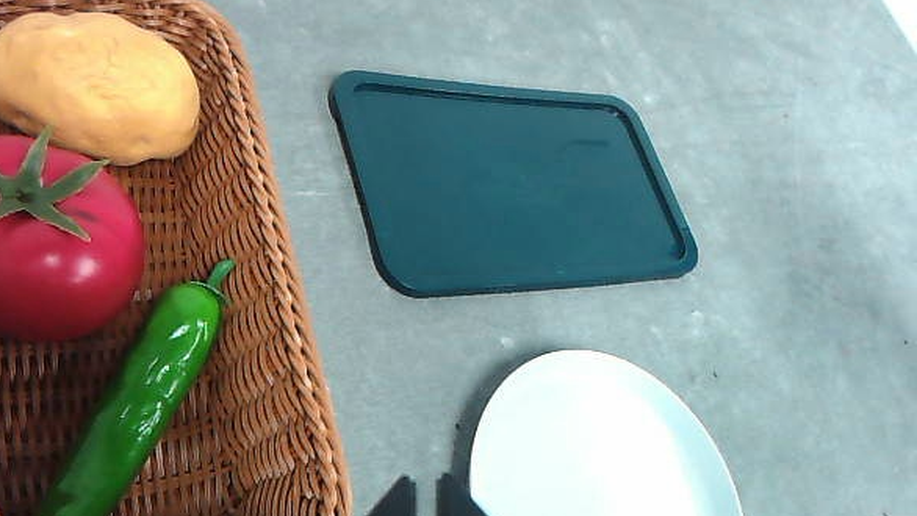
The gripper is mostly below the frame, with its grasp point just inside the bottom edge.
To grab the green pepper, do I steer left or right?
Left.
Ignoring left-right and up-down, how far ahead of the fingers along the approach axis is the green pepper? Roughly is fine. Spell it out.
Six inches.
